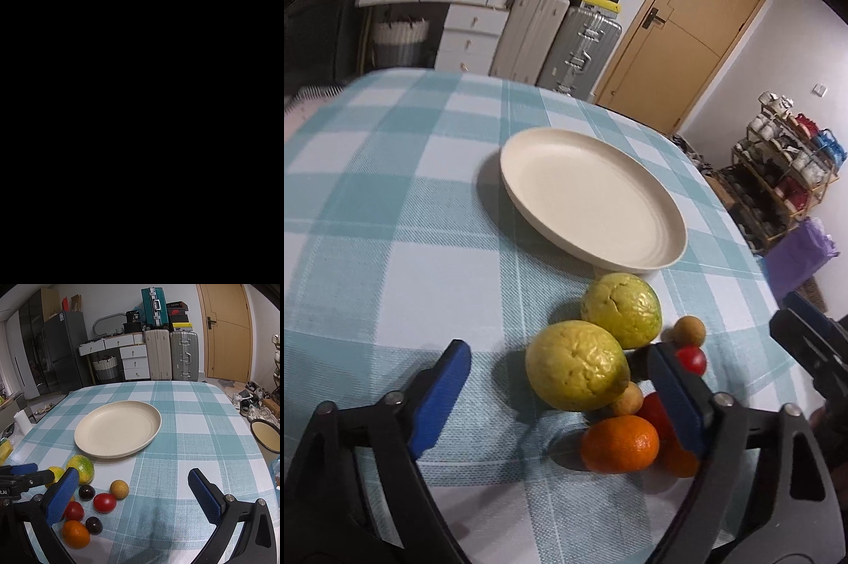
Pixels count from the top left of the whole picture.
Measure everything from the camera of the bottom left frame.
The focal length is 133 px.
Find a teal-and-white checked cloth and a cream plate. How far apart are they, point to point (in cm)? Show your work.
Teal-and-white checked cloth: at (191, 417), depth ~ 31.1 cm
Cream plate: at (118, 428), depth ~ 31.2 cm
Offset in the image plane ~ 18.6 cm
Depth offset = 31.2 - 31.1 = 0.1 cm
Total distance = sqrt(offset in the image plane**2 + depth offset**2) = sqrt(18.6**2 + 0.1**2) = 18.6 cm
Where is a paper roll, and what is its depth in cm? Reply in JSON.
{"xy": [22, 422], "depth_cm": 48.5}
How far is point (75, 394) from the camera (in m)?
0.569
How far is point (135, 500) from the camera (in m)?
0.178
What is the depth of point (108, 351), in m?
1.736
